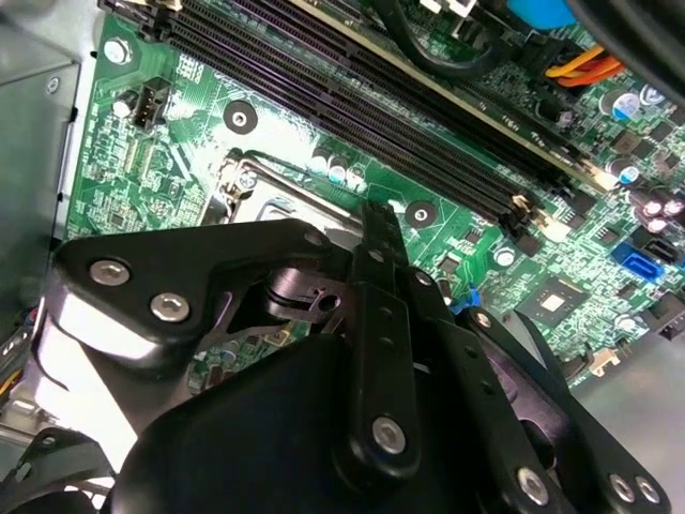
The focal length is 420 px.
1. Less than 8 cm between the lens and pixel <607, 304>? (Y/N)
N
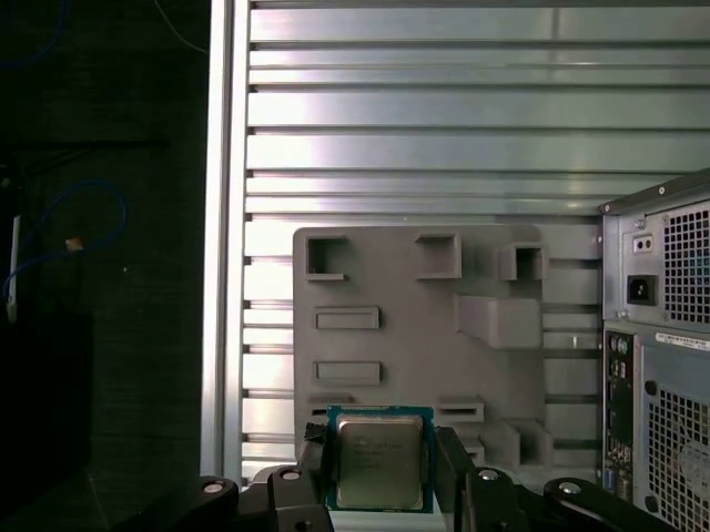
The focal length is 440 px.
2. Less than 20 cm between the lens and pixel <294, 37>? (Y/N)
N
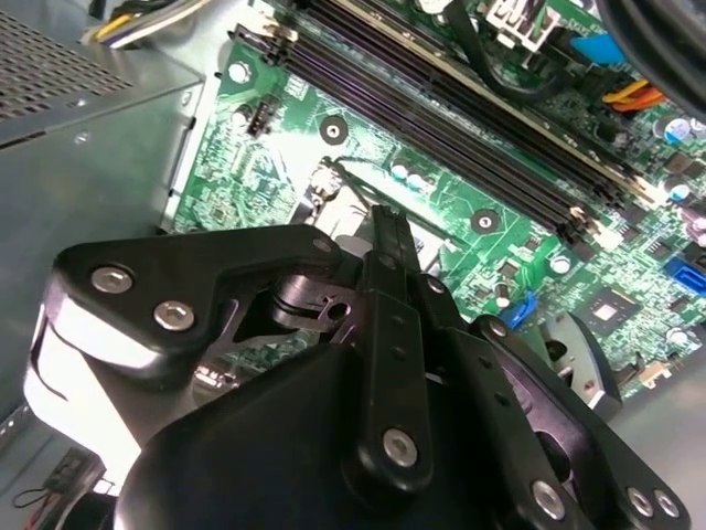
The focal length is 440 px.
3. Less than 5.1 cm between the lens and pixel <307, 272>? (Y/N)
N
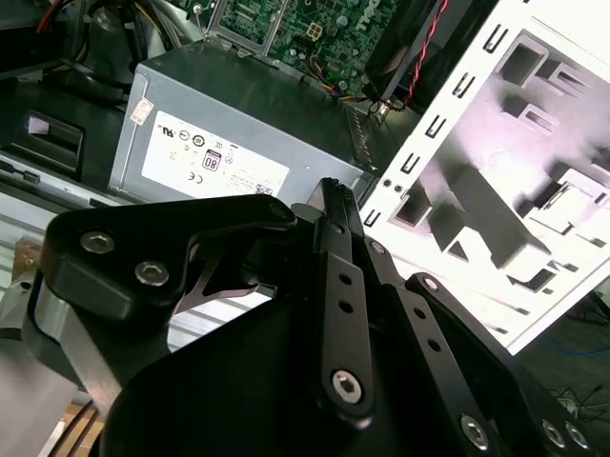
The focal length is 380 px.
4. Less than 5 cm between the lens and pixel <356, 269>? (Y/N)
N
